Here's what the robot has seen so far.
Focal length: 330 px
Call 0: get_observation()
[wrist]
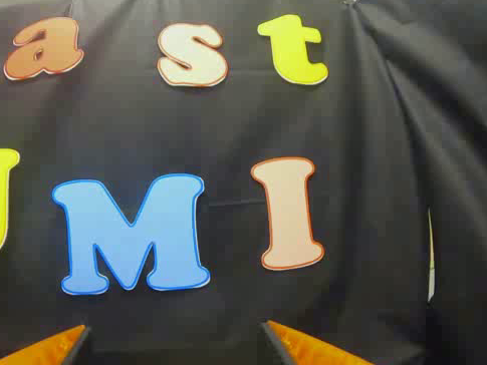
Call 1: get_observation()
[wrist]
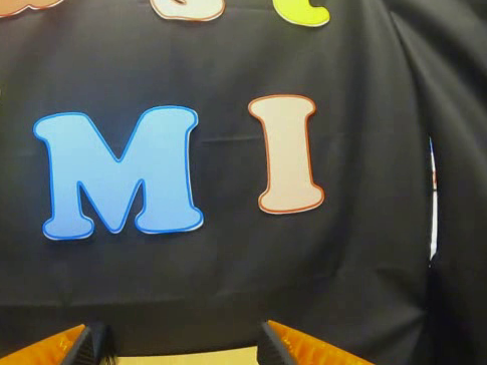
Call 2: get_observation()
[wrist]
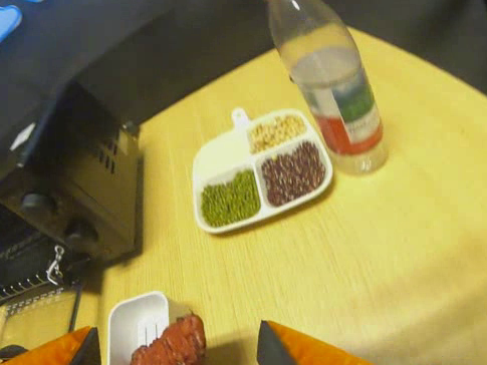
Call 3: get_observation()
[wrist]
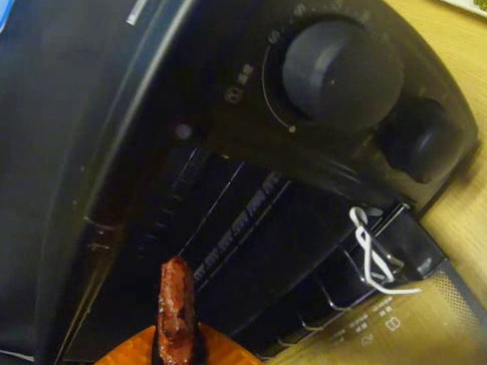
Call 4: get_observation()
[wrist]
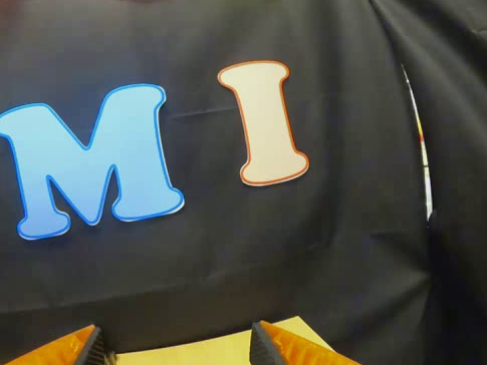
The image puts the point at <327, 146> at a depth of 27.1 in.
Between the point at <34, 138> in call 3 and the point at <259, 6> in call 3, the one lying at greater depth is the point at <34, 138> in call 3.
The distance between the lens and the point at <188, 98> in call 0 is 28.9 in.
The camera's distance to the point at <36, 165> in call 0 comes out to 23.8 in.
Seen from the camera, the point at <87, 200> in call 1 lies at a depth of 22.6 in.
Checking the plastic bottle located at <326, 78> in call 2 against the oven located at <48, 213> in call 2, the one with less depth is the plastic bottle.
